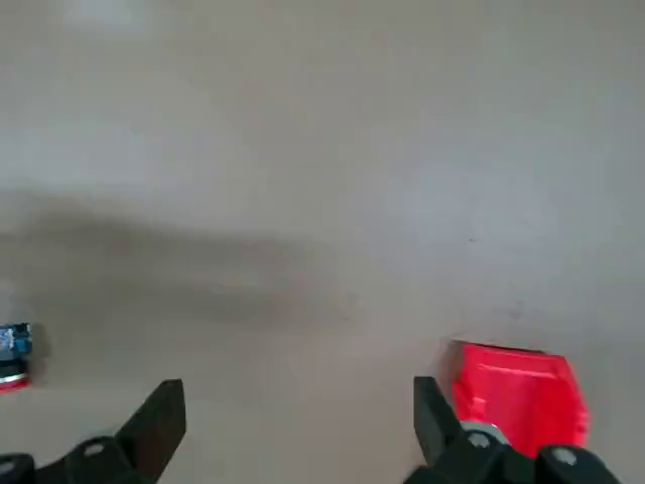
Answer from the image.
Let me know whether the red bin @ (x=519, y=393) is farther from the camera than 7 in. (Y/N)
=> Y
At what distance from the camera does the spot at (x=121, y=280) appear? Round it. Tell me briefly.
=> The spot at (x=121, y=280) lies at roughly 19 in from the camera.
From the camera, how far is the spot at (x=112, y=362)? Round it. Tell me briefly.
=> The spot at (x=112, y=362) appears at a camera distance of 19 in.
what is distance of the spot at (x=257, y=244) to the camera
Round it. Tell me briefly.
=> The spot at (x=257, y=244) appears at a camera distance of 18 in.
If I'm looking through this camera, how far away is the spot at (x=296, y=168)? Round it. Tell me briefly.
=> The estimated depth of the spot at (x=296, y=168) from the camera is 18 in.
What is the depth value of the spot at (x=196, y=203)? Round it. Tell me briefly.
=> From the viewpoint of this photo, the spot at (x=196, y=203) is 18 in away.
